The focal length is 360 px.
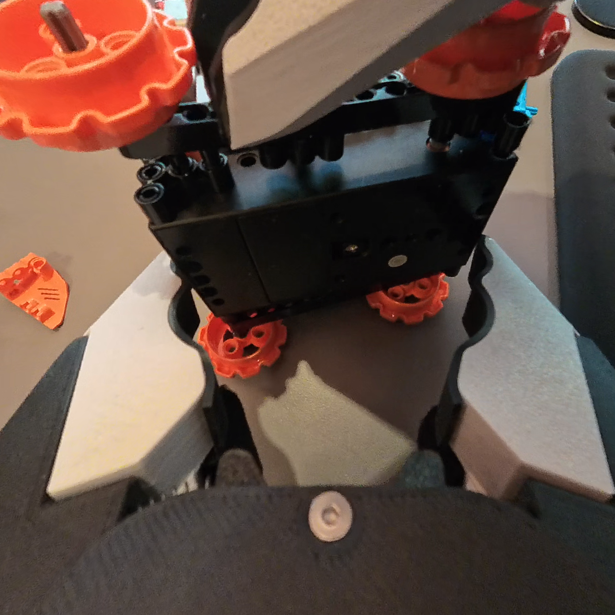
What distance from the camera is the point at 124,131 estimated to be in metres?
0.062

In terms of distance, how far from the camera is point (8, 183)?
22.9 cm

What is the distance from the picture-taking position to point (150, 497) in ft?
0.224

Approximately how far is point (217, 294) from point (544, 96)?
0.794 ft

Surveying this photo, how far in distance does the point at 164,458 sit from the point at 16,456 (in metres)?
0.024

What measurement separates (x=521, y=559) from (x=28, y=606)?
2.45 inches

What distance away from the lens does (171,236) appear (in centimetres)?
9.6

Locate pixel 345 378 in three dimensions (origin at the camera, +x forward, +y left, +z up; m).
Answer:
(0.171, -0.019, -0.032)

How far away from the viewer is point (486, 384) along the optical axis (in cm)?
7.2

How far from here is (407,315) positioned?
15.8 centimetres

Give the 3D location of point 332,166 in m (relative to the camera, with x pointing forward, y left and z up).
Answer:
(0.093, -0.007, 0.039)

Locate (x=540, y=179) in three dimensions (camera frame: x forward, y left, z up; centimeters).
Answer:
(19.0, -13.6, 7.5)

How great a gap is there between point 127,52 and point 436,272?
4.50 inches

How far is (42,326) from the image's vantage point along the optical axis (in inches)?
7.73

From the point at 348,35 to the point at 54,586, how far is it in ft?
0.253

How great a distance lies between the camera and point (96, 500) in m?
0.061

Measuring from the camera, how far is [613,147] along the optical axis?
6.69 inches
